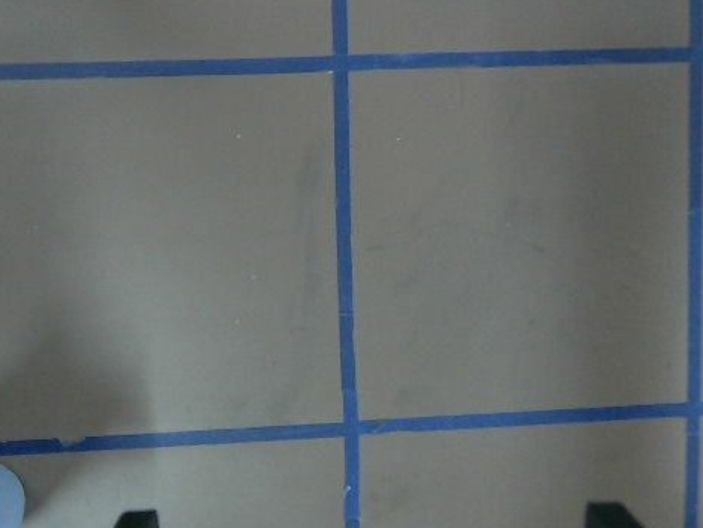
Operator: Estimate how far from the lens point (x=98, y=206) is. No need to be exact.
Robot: 428 millimetres
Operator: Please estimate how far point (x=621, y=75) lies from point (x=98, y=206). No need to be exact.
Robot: 344 millimetres
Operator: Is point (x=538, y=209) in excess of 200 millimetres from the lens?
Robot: yes
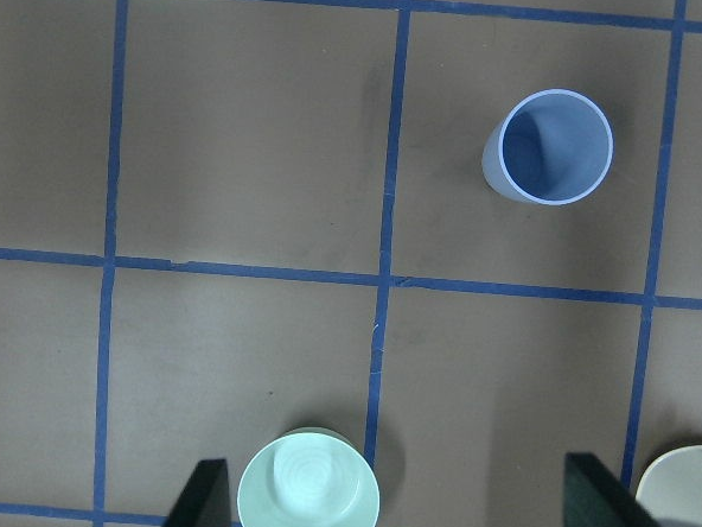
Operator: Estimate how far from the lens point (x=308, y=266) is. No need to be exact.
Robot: 486 millimetres
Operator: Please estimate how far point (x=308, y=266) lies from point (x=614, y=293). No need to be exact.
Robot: 271 millimetres
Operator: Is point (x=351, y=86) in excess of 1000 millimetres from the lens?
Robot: no
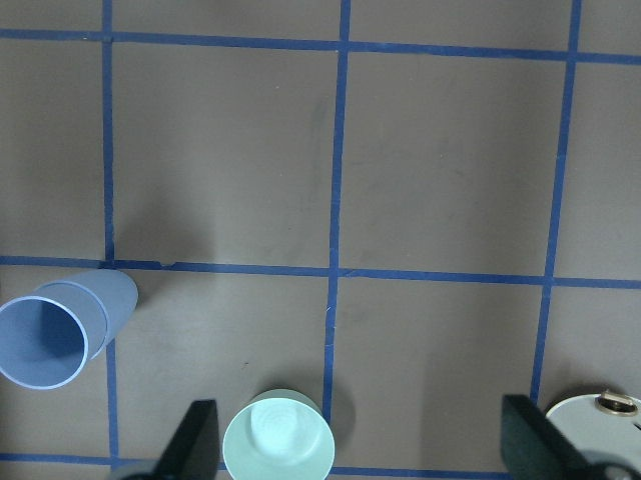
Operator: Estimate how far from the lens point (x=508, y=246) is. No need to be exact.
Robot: 502 millimetres
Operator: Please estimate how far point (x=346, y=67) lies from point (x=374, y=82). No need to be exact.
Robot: 32 millimetres
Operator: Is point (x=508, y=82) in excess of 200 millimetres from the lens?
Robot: yes
